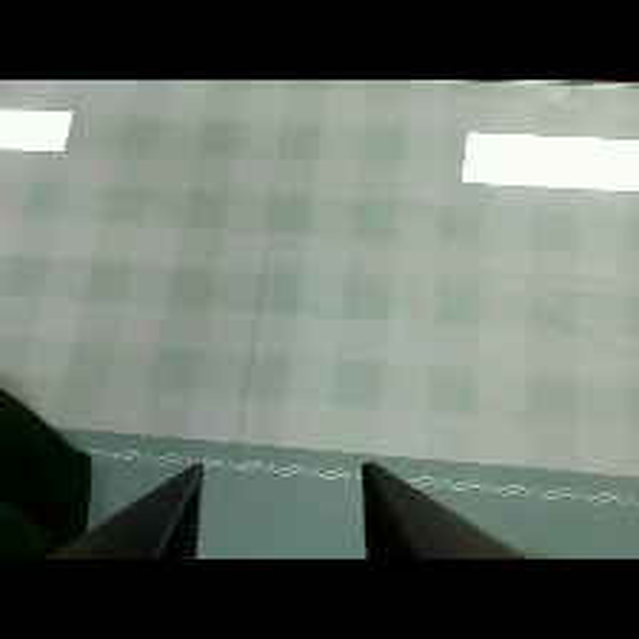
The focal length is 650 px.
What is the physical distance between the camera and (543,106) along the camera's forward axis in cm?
61.8

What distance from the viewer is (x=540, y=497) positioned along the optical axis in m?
0.509

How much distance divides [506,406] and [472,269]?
0.125 meters

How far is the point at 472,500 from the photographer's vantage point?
1.685 feet

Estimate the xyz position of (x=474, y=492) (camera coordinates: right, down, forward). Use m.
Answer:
(0.156, 0.107, 0.515)

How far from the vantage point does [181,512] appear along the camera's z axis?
162 millimetres

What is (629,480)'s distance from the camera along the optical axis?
508 millimetres

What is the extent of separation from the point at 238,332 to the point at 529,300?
0.826 feet

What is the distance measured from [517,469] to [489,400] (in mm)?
59

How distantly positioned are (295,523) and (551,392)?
0.770 ft

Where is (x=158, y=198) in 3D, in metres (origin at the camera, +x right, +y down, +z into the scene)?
(-0.113, -0.150, 0.623)

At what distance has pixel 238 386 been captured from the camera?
1.837ft

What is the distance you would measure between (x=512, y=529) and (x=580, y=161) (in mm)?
338

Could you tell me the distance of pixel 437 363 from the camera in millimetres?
551

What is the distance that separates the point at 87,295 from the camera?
23.55 inches

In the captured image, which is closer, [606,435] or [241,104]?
[606,435]

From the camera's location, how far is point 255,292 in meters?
0.585

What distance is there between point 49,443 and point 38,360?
7.9cm

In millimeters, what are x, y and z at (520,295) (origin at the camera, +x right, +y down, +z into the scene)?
(209, -52, 563)
